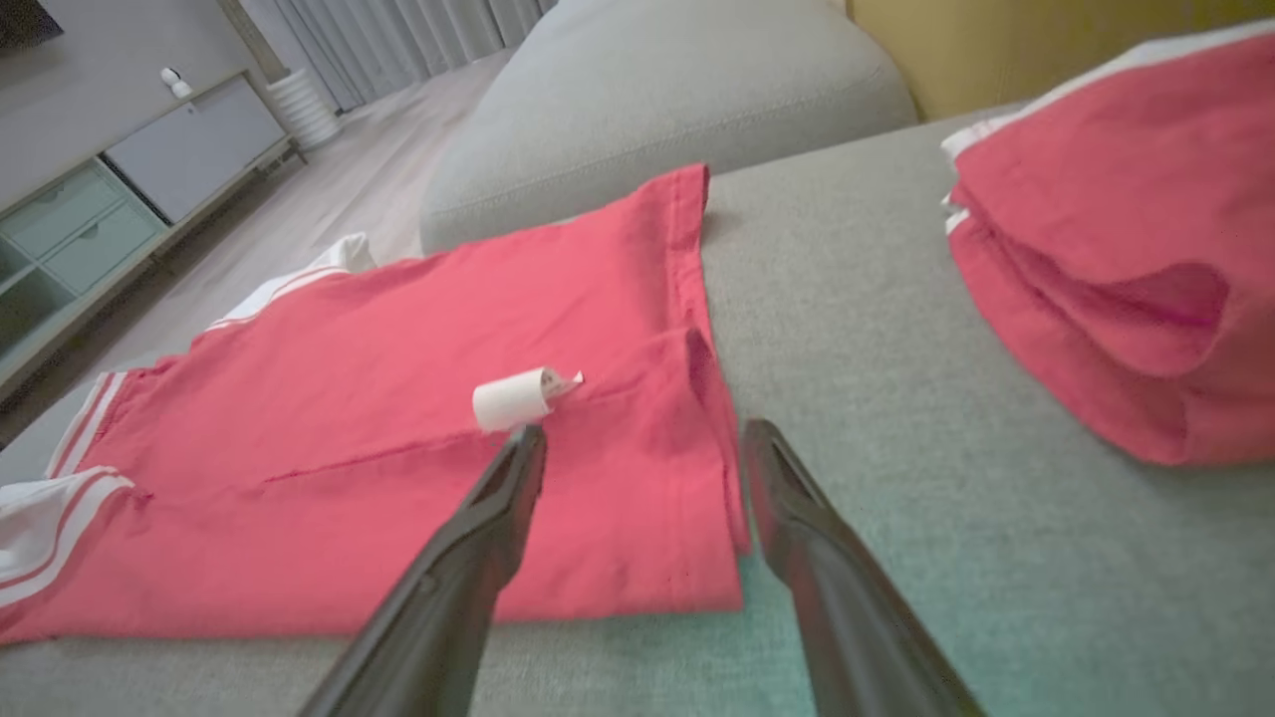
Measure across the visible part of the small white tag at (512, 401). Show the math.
Real size: about 3.7 cm
Opposite edges: (474, 413), (582, 382)
Size in the image = sqrt((582 - 474)^2 + (413 - 382)^2) = 112 px
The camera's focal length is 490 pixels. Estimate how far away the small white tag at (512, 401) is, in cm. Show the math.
Depth = focal length * real size / size in the image = 490 * 3.7 / 112 = 16.2 cm
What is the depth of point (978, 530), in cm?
12.4
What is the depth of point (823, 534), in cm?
7.4
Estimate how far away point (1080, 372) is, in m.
0.136
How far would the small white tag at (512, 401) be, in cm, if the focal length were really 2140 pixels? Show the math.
Depth = focal length * real size / size in the image = 2140 * 3.7 / 112 = 70.7 cm
